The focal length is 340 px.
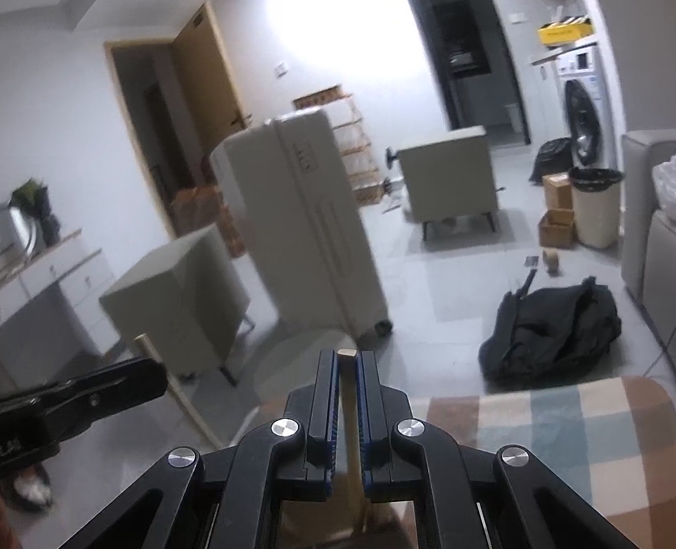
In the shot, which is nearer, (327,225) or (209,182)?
(327,225)

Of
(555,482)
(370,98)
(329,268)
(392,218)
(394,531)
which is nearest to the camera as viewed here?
(555,482)

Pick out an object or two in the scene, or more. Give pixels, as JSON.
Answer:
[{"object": "chopstick", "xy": [348, 354]}]

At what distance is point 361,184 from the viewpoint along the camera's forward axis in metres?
2.672

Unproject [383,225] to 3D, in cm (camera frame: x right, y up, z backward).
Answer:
(27.6, 30.3, -204.4)

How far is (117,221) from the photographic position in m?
1.979

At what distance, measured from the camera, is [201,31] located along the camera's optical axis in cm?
206.7

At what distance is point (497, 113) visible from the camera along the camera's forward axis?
3141 millimetres

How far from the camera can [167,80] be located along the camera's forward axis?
107.78 inches

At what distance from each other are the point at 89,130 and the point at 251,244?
1.869m

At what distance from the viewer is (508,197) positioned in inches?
71.96

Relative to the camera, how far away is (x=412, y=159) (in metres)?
1.435

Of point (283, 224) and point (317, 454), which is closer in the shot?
point (317, 454)

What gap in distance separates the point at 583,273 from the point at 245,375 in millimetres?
1267

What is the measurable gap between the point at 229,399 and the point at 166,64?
3333mm

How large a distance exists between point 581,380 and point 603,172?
35.49 inches

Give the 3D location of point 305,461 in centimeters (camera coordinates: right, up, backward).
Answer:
(-0.8, -4.5, -7.2)

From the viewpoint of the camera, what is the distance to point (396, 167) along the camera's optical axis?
250.9cm
